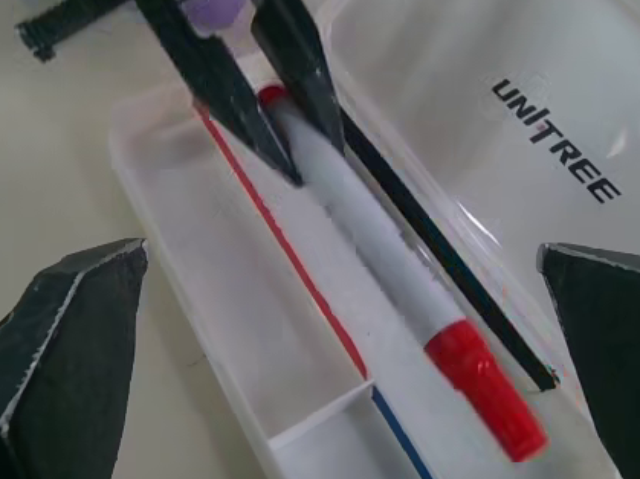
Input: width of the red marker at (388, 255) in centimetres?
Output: 1.2
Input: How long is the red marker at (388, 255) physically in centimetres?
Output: 11.9
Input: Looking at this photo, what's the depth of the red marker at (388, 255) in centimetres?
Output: 16.6
